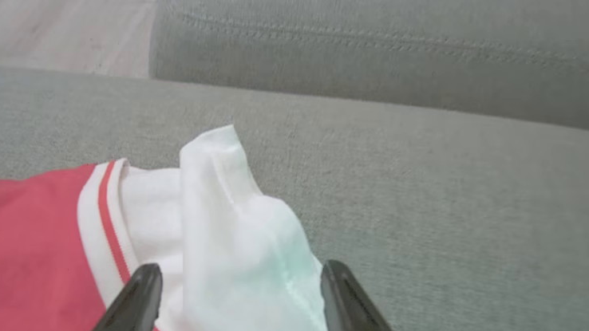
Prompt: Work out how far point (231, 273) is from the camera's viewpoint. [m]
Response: From the lens, point (231, 273) is about 0.141 meters away.

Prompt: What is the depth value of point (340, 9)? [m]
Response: In this image, the depth of point (340, 9) is roughly 0.367 meters.

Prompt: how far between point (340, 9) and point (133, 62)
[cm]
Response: Point (340, 9) and point (133, 62) sit about 66.1 centimeters from each other.

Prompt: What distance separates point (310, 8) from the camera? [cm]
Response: Looking through the camera, point (310, 8) is about 37.1 centimeters away.

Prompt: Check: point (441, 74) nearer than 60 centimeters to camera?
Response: yes

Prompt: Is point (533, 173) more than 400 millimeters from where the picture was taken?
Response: no

